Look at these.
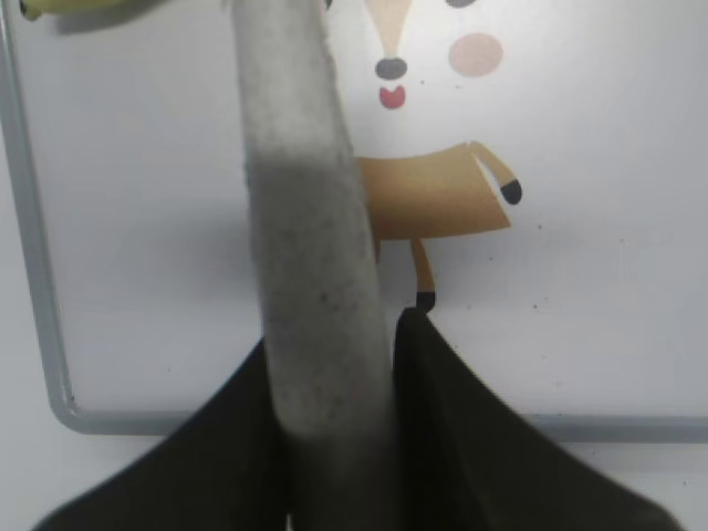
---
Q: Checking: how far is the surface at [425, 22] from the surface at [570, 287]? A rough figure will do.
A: Straight line: 8 cm.
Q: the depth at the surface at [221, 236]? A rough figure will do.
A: Somewhere near 16 cm.
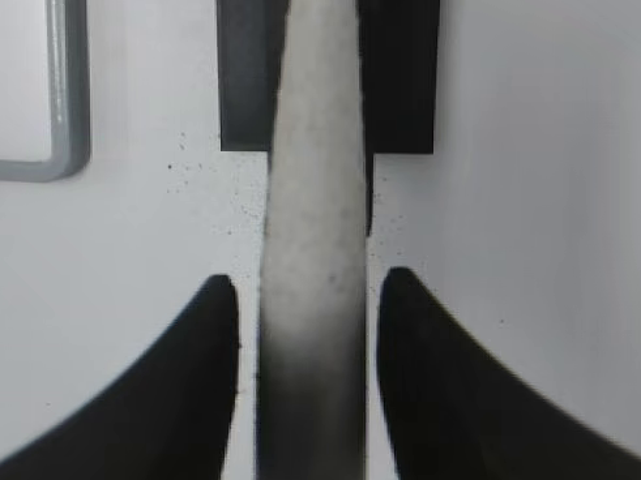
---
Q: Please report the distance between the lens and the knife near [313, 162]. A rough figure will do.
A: It's roughly 10 cm from the lens.
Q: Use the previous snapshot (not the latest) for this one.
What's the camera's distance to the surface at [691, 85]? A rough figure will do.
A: Estimated at 13 cm.
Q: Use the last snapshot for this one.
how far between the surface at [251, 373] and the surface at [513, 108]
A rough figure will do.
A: The distance is about 15 cm.
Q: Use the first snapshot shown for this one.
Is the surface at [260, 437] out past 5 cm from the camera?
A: yes
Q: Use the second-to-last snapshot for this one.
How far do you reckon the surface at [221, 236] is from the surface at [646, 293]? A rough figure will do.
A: Roughly 12 cm.
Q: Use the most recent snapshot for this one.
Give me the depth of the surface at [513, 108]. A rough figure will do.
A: Maybe 23 cm.
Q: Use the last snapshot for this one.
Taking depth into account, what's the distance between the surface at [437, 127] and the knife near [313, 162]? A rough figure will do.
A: Somewhere around 15 cm.
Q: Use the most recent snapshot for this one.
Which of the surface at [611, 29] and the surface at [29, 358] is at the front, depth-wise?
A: The surface at [611, 29] is closer.
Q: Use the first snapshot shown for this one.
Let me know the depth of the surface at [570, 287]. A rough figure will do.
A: Somewhere near 15 cm.
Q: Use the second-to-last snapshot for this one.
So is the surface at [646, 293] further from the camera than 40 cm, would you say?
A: no
